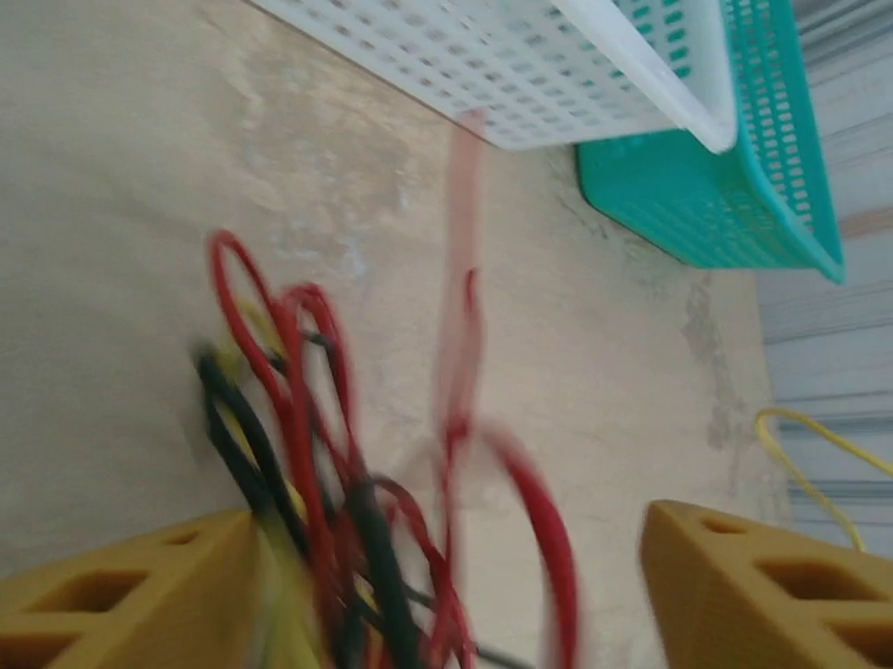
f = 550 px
What's the approach distance from the fingertips to the white basket at x=563, y=70? Tell me briefly.

Estimated 149 mm.

Please say whether the teal basket at x=751, y=208 lies to the right of the robot's hand. Answer yes or no.

yes

In which direction and by how much should the end effector translate sideways to align with the white basket at x=563, y=70? Tell me briefly.

Probably 42 mm right.

How far ahead of the fingertips is the teal basket at x=751, y=208, measured along the gripper's pointing direction? Answer in a sentence.

The teal basket at x=751, y=208 is 224 mm ahead.

